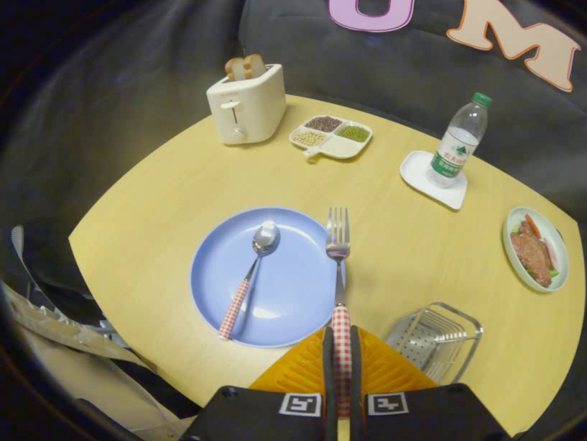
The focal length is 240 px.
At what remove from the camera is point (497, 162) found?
17.43 inches

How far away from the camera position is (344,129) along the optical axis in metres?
0.501

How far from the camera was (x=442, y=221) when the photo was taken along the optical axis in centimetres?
34.7

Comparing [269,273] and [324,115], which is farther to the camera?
[324,115]

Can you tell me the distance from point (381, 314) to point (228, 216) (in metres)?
0.297

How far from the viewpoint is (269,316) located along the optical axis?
27.9 centimetres

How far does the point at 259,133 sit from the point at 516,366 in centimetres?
70.0

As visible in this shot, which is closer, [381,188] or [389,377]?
[389,377]

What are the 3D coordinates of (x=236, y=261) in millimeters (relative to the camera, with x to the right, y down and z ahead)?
(-85, 65, 330)

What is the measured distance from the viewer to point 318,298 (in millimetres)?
281

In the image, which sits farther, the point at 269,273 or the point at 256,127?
the point at 256,127

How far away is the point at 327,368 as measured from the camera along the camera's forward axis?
0.087 m

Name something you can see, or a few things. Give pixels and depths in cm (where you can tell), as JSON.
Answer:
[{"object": "fork", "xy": [339, 257]}, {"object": "plate", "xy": [289, 301], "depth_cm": 29.1}]

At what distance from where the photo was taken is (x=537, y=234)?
260mm

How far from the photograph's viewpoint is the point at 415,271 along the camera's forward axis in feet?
0.982

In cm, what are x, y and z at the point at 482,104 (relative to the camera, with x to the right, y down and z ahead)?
(27.0, -21.9, 23.1)

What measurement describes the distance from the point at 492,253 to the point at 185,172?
64.1 cm

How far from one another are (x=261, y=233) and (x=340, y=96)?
59.1cm
